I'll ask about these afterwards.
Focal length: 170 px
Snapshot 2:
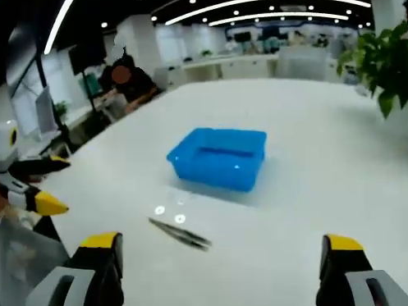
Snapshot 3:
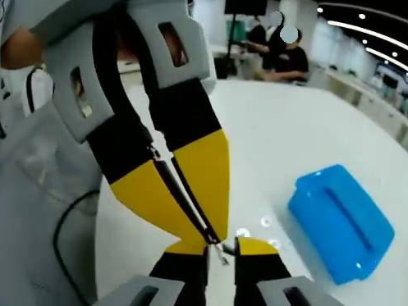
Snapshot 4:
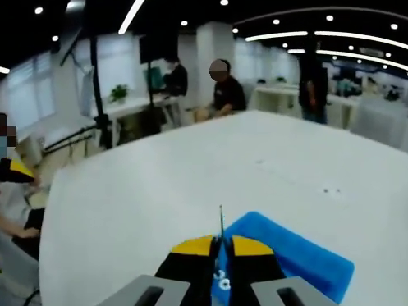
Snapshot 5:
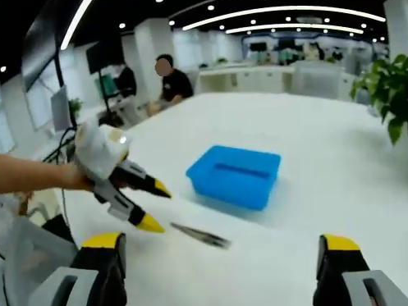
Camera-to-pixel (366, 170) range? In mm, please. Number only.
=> 288
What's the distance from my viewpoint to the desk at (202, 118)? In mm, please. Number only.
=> 774
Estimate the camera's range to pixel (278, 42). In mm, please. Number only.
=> 4047
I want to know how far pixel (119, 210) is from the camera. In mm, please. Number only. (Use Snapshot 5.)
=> 233
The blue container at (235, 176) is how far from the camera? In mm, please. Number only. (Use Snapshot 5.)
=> 392
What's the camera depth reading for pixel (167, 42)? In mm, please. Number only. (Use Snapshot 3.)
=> 58
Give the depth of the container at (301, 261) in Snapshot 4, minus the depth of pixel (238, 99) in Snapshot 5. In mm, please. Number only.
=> -783
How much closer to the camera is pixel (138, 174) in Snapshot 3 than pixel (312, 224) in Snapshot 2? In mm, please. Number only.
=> 131
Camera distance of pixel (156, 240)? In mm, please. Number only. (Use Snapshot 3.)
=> 189
